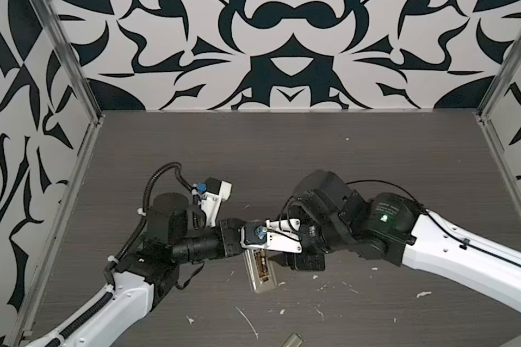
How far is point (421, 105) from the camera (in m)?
1.27
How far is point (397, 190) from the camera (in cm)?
56.0
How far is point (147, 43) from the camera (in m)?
1.09
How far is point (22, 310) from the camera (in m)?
0.91
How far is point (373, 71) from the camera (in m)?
1.16
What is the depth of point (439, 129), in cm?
124.5
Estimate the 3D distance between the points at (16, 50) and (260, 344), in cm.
81.6
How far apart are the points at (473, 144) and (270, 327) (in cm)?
78.2
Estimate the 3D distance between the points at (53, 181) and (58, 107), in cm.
19.7
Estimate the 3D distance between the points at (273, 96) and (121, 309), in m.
0.81
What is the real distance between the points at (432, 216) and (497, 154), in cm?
82.5
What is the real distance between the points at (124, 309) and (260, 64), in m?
0.77
